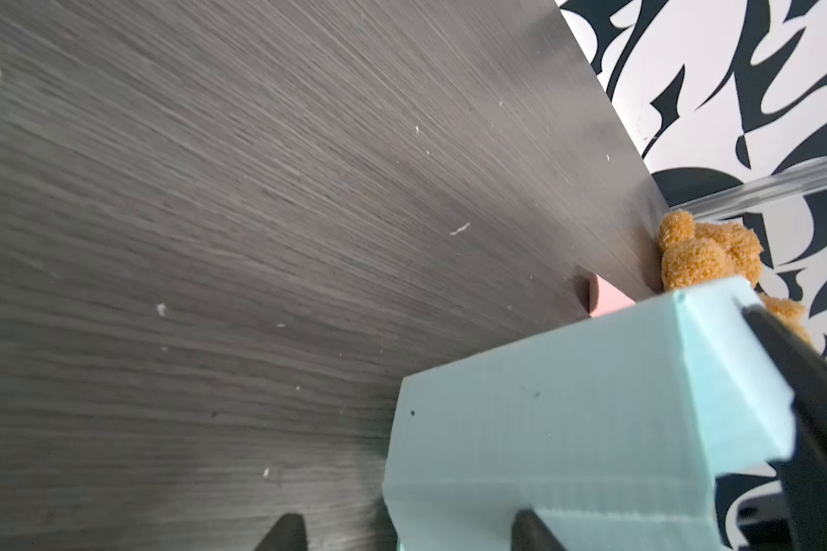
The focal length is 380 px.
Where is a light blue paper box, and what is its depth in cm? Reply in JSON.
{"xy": [591, 424], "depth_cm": 9.2}
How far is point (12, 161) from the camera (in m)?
0.093
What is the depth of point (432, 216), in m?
0.205
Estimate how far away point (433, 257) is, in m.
0.202
